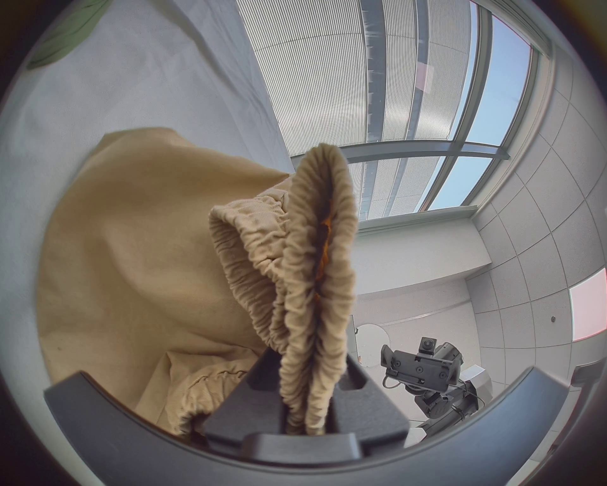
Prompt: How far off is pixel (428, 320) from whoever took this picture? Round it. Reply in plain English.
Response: About 2.1 metres.

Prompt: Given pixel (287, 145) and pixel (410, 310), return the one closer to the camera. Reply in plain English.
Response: Pixel (287, 145) is in front.

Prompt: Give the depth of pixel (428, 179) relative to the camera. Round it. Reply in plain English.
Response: I'd estimate 1.5 metres.

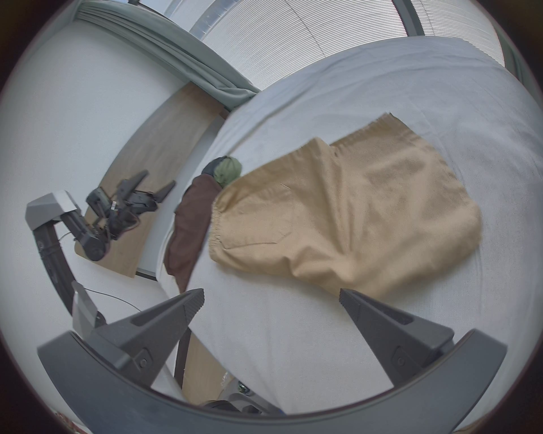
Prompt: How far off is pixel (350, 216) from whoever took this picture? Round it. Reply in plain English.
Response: About 0.2 metres.

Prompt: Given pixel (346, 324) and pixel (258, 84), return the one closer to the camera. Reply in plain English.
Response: Pixel (346, 324) is in front.

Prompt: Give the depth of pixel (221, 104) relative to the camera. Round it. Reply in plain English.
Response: I'd estimate 1.1 metres.

